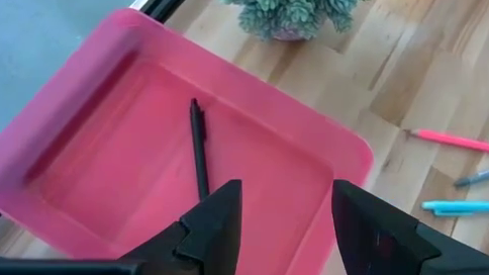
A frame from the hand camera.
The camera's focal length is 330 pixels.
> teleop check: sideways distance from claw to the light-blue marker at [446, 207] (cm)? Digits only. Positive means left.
-16.6
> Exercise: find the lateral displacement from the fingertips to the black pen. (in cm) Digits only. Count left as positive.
+7.3
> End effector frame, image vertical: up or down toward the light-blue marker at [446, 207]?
down
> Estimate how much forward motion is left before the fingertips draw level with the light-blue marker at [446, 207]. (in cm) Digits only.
17.7
